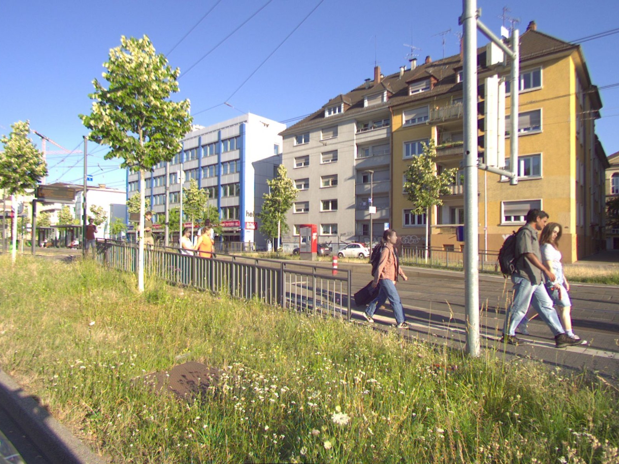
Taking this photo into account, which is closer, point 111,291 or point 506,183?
point 111,291

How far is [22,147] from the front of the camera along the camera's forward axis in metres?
13.9

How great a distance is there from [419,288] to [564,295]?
6122mm

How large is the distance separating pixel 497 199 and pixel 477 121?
29.5 m

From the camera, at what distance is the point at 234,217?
55.6 m

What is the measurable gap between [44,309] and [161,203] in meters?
65.8

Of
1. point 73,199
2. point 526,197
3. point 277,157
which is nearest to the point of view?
point 73,199

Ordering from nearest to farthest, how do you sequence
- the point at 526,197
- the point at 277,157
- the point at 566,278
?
the point at 566,278 < the point at 526,197 < the point at 277,157

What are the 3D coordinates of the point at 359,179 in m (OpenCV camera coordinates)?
(5.54, -5.69, 43.67)

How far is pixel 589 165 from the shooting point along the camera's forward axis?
35623mm

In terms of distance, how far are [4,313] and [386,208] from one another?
37987 mm

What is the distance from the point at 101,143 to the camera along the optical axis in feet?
22.5

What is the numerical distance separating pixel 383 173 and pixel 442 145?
8.57m

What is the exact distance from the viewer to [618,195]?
7406 cm

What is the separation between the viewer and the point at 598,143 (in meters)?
44.0

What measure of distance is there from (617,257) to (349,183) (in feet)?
79.5

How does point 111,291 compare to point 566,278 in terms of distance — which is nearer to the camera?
point 566,278

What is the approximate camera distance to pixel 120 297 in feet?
25.9

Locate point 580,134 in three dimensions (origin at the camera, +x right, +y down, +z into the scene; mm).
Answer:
(22413, -7891, 33459)

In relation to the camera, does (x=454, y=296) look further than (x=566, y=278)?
Yes

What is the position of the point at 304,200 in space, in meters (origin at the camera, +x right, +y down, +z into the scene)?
(-0.61, -3.76, 47.08)

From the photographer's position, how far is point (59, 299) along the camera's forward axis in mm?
7815

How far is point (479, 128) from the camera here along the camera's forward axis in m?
4.97
